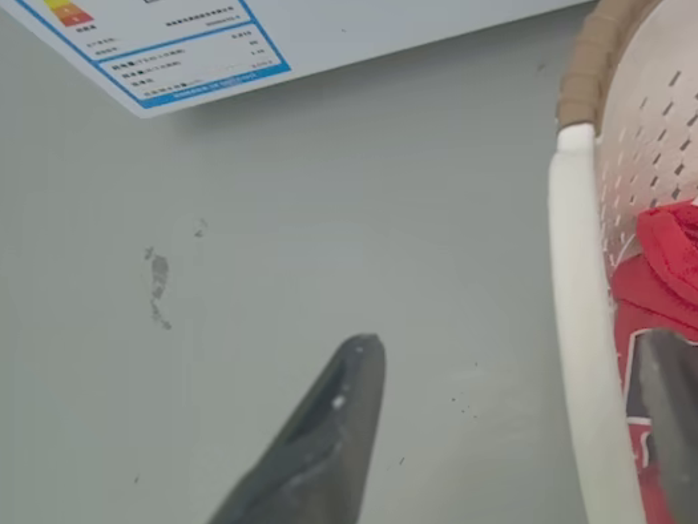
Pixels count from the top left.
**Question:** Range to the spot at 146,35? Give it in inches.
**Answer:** 12.0

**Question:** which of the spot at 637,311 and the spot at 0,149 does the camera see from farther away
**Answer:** spot at 0,149

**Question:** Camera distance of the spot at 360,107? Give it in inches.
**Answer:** 14.1

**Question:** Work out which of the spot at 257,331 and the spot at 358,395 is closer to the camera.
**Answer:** spot at 358,395

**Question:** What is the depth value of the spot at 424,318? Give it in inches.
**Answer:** 12.5

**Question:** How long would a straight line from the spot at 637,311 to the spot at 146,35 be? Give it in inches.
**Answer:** 9.1

